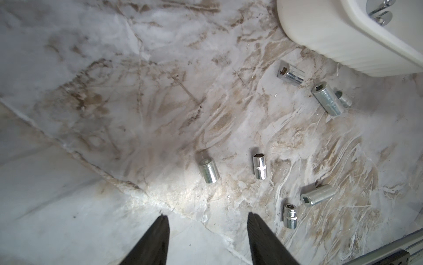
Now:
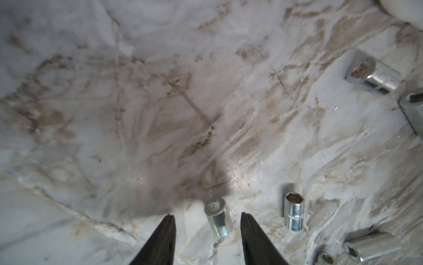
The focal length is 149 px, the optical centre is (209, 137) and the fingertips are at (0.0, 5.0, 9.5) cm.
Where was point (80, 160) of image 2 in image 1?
[110, 129]
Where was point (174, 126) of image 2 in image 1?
[175, 106]
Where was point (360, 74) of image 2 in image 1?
[284, 73]
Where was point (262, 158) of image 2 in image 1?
[234, 128]
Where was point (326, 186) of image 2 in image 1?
[279, 149]
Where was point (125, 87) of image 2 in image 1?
[144, 79]
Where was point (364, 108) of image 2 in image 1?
[292, 95]
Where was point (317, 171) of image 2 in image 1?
[272, 138]
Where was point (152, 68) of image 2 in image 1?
[161, 68]
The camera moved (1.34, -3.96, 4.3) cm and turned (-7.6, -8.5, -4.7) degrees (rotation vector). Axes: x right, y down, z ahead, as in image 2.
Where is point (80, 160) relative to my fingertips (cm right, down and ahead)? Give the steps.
In image 1: (110, 129)
Lens distortion: small
With the camera's turn undone = (110, 129) rotated by (7.6, 8.5, 4.7) degrees = (139, 104)
Parallax in x = 139 - 80 = 59 px
Pixels from centre = 139 - 209 = -70 px
Depth = (focal length × move right - pixels from centre × move ahead) / parallax = (149 × 1.34 - (-70) × 4.3) / 59 = (199.66 - (-301)) / 59 = 500.66 / 59 = 8.5 cm
Right of the camera = (x - centre x) × depth / focal length = (80 - 209) × 8.5 / 149 = -7.4 cm
Down from the camera = (y - centre y) × depth / focal length = (160 - 137) × 8.5 / 149 = 1.3 cm
Offset = (right, down, depth) - fingertips = (-7.4, 1.3, 8.5) - (0.0, 5.0, 9.5) = (-7.4, -3.7, -1.0) cm
Would closing now pinch that exact spot? no
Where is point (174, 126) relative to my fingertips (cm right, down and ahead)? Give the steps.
In image 1: (175, 106)
Lens distortion: small
With the camera's turn undone = (175, 106) rotated by (7.6, 8.5, 4.7) degrees = (200, 84)
Parallax in y = 84 - 126 = -42 px
Pixels from centre = 84 - 137 = -53 px
Depth = (focal length × move down - pixels from centre × move ahead) / parallax = (149 × (-3.96) - (-53) × 4.3) / (-42) = (-590.04 - (-227.9)) / (-42) = -362.14 / (-42) = 8.6 cm
Right of the camera = (x - centre x) × depth / focal length = (174 - 209) × 8.6 / 149 = -2.0 cm
Down from the camera = (y - centre y) × depth / focal length = (126 - 137) × 8.6 / 149 = -0.6 cm
Offset = (right, down, depth) - fingertips = (-2.0, -0.6, 8.6) - (0.0, 5.0, 9.5) = (-2.0, -5.6, -0.9) cm
Would closing now pinch that exact spot? no
